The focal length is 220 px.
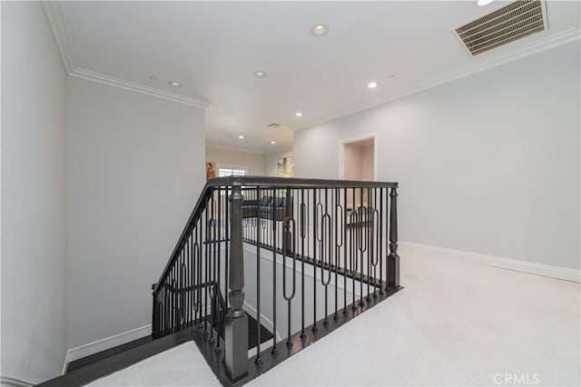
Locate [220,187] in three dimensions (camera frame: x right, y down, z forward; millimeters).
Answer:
(-371, -31, 1155)

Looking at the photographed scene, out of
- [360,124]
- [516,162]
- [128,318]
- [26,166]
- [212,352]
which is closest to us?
[212,352]

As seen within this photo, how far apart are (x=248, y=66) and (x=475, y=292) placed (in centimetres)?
353

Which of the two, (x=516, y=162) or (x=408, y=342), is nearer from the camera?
(x=408, y=342)

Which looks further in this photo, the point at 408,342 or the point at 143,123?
the point at 143,123

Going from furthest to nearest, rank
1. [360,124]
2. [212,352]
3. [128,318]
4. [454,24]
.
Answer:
[360,124]
[128,318]
[454,24]
[212,352]

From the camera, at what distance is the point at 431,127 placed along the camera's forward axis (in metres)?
3.28

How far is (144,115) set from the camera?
336cm

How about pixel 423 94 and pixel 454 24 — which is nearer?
pixel 454 24

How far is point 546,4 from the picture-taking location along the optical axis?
1.94 m

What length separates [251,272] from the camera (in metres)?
4.17

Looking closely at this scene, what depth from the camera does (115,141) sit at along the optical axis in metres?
3.12

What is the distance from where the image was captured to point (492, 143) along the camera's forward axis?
2738 millimetres

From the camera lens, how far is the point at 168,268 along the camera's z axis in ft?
7.17

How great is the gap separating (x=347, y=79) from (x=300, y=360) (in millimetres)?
3367

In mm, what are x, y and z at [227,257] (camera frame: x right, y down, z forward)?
(-323, 327, 1121)

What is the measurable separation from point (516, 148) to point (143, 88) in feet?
16.5

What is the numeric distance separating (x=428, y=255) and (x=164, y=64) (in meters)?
4.42

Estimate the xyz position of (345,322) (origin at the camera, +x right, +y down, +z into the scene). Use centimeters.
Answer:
(39, 90, 154)

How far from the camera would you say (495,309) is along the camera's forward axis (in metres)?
1.75

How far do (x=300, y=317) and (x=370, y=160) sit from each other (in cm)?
435

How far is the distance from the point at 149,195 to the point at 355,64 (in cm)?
351

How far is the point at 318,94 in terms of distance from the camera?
3.73m
